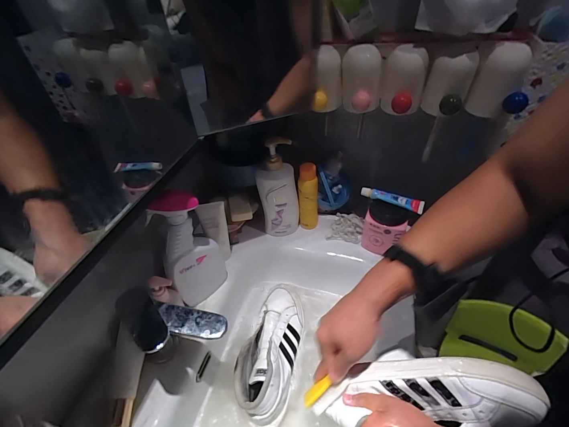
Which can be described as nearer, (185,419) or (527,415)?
(527,415)

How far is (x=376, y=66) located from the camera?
53.2 cm

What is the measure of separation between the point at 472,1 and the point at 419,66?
10.4cm

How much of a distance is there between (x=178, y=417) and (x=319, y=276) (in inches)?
15.55

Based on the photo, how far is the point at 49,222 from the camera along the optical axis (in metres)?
0.53

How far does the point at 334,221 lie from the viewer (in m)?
0.75

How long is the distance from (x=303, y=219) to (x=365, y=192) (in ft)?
0.53

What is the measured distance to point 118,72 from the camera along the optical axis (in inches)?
27.20

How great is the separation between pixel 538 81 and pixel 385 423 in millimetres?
578

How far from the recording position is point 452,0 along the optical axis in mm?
423

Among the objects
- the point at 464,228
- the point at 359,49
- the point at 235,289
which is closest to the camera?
the point at 464,228

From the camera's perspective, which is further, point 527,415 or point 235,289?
point 235,289

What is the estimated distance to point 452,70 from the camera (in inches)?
18.85

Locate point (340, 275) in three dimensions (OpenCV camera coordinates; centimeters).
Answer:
(13.3, 14.7, 71.0)

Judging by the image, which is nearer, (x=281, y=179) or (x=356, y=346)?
(x=356, y=346)

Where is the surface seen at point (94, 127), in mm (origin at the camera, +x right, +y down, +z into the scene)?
(-571, -259, 900)

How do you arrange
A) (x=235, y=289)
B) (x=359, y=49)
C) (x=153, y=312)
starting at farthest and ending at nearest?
(x=235, y=289) → (x=359, y=49) → (x=153, y=312)

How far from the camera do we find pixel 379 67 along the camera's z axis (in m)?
0.53

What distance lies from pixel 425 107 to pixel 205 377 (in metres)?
0.66

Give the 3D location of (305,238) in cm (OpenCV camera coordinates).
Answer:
(5.0, 6.2, 73.0)

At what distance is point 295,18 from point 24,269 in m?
0.97

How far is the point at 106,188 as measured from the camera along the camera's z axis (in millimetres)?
1152

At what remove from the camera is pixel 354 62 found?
535 mm
